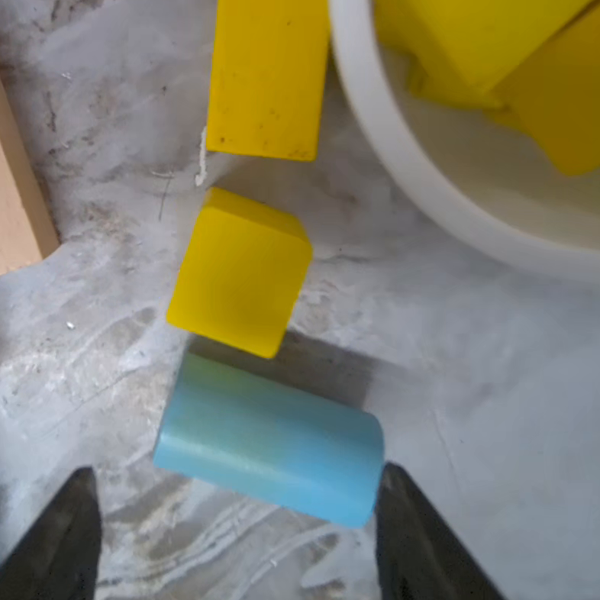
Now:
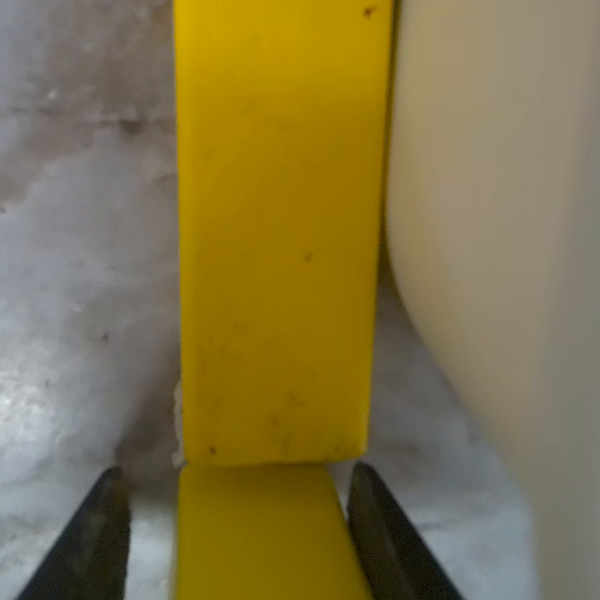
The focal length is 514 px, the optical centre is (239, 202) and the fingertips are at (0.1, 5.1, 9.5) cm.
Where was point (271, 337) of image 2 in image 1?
[262, 71]
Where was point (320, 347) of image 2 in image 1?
[291, 81]
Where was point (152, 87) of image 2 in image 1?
out of view
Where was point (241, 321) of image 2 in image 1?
[246, 57]
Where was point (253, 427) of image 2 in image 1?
[247, 128]
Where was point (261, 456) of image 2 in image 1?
[250, 149]
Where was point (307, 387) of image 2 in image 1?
[281, 105]
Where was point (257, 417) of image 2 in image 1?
[251, 122]
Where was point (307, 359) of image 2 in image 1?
[282, 88]
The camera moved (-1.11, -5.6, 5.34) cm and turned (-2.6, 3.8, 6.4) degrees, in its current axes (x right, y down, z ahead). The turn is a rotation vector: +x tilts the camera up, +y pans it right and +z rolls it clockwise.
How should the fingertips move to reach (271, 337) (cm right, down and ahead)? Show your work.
Match in image 1: (262, 71)
Lens distortion: small, but non-square pixels can throw off triangulation
Depth by eye: about 7.7 cm
Right of the camera = (x - centre x) * depth / focal length = (271 - 239) * 7.7 / 514 = 0.5 cm
Down from the camera = (y - centre y) * depth / focal length = (337 - 202) * 7.7 / 514 = 2.0 cm
From the fingertips = (right, down, depth) - fingertips = (0.5, 2.0, 7.7) - (0.1, 5.1, 9.5) = (0.4, -3.1, -1.8) cm
If I closed now, would that point be between the fingertips? no
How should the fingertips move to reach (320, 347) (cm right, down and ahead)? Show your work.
Match in image 1: (291, 81)
Lens distortion: small, but non-square pixels can throw off triangulation
Depth by eye: about 7.7 cm
Right of the camera: about 1.2 cm
Down from the camera: about 2.0 cm
From the fingertips = (right, down, depth) - fingertips = (1.2, 2.0, 7.7) - (0.1, 5.1, 9.5) = (1.1, -3.1, -1.8) cm
If I closed now, would that point be between the fingertips? no
